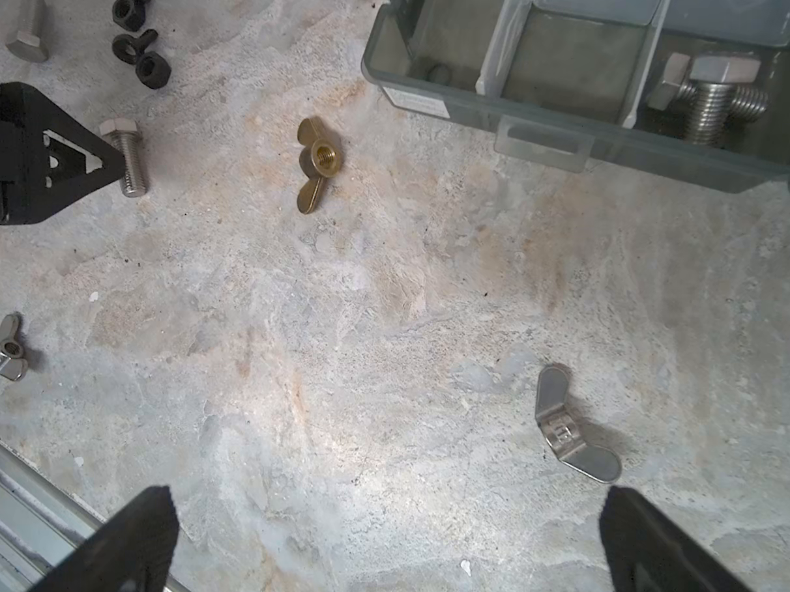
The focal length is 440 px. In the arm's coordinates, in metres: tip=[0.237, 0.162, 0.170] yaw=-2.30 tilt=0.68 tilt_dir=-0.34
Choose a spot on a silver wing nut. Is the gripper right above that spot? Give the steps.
Silver wing nut: pixel (573, 430)
Spot straight below the gripper: (465, 399)
Offset right in the picture ≈ 0.055 m
Offset up in the picture ≈ -0.010 m
Picture right, in the arm's axes = (cos(yaw), sin(yaw)) = (cos(-2.30), sin(-2.30)) = (-0.666, -0.746)
Picture up, in the arm's axes = (-sin(yaw), cos(yaw)) = (0.746, -0.666)
Move = offset right × picture right + offset up × picture up = 0.055 × (-0.666, -0.746) + (-0.010) × (0.746, -0.666) = (-0.044, -0.034) m
Target = tip + move = (0.237, 0.162) + (-0.044, -0.034) = (0.193, 0.128) m
Distance to move = √((-0.044)² + (-0.034)²) = 0.056 m
Lined up (within 0.02 m)? 0.056 ≥ 0.02, so no
